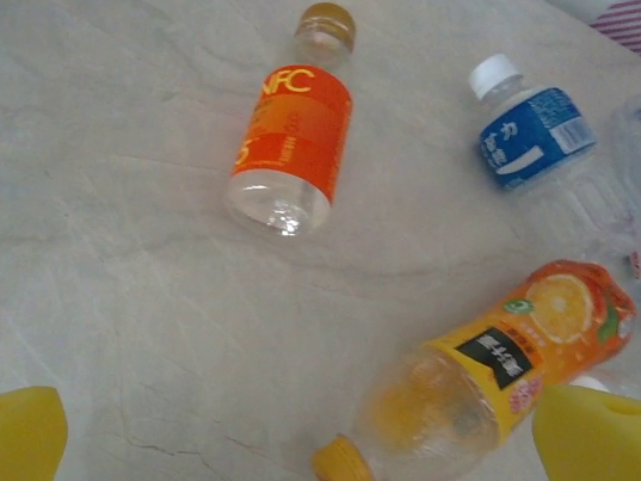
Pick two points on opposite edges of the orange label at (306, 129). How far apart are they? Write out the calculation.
Physical size ≈ 5.3 cm
Edge pixels: (254, 114), (344, 140)
Size in the image = √((344 - 254)² + (140 - 114)²) = 94 px
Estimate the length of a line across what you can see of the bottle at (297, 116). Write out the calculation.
Physical size ≈ 5.2 cm
Edge pixels: (257, 105), (345, 131)
Size in the image = √((345 - 257)² + (131 - 105)²) = 92 px
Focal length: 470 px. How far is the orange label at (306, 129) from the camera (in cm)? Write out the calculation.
Depth = focal length × physical size / size in the image = 470 × 5.3 / 94 = 26.5 cm
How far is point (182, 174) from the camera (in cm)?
28.6
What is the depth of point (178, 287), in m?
0.264
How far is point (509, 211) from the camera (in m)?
0.344
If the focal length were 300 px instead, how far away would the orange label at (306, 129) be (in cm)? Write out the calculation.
Depth = focal length × physical size / size in the image = 300 × 5.3 / 94 = 16.9 cm
